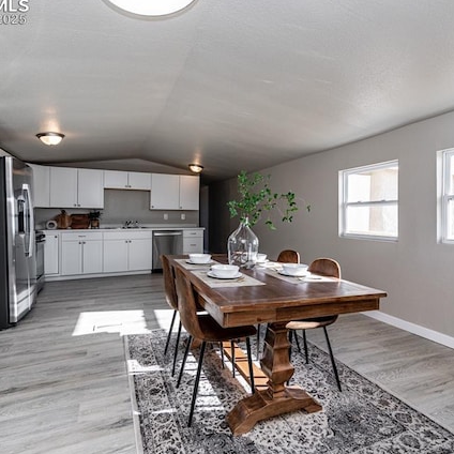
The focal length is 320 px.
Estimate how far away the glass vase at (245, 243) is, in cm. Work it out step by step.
Endpoints: (246, 217), (240, 268)
Actual size ≈ 40.5 cm
Size in the image = √((246 - 240)² + (268 - 217)²) = 51 px
Distance = focal length × actual size / size in the image = 320 × 40.5 / 51 = 254.1 cm
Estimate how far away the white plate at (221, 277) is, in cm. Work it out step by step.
Endpoints: (206, 274), (241, 276)
Actual size ≈ 22.2 cm
Size in the image = √((241 - 206)² + (276 - 274)²) = 35 px
Distance = focal length × actual size / size in the image = 320 × 22.2 / 35 = 203.0 cm
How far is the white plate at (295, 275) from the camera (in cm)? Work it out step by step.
Endpoints: (278, 273), (308, 274)
Actual size ≈ 20.7 cm
Size in the image = √((308 - 278)² + (274 - 273)²) = 30 px
Distance = focal length × actual size / size in the image = 320 × 20.7 / 30 = 220.8 cm
